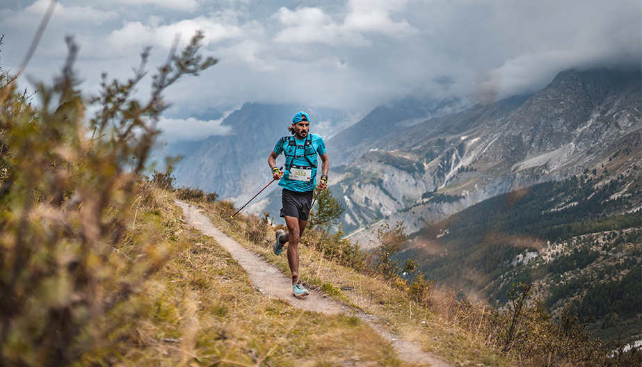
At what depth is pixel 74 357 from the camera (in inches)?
56.2

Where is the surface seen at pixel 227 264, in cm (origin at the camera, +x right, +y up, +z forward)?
(-197, -171, 691)

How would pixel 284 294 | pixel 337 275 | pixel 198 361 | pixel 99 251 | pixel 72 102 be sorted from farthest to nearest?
pixel 337 275, pixel 284 294, pixel 198 361, pixel 99 251, pixel 72 102

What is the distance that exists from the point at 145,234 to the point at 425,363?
12.9ft

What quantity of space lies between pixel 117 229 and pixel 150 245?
13.2 inches

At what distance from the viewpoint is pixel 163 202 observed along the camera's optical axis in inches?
421

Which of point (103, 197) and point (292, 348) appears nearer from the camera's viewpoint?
point (103, 197)

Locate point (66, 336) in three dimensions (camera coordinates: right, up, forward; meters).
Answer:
(-1.06, -0.64, 1.37)

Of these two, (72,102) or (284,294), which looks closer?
(72,102)

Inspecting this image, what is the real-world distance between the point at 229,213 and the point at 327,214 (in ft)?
26.1

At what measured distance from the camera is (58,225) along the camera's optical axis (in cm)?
151

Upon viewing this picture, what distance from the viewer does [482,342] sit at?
5.27 metres

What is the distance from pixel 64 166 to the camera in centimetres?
294

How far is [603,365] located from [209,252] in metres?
10.9

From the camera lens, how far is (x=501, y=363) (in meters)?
4.66

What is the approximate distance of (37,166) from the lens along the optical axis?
1312 millimetres

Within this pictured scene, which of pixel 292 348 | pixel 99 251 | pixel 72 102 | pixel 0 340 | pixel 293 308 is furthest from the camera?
pixel 293 308

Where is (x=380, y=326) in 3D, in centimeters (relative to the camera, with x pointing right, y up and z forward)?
(99, -239, 547)

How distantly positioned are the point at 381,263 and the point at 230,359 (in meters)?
12.7

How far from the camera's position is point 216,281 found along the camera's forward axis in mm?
4914

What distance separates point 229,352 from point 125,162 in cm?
189

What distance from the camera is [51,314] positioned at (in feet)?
4.51

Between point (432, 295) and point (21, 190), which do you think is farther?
point (432, 295)
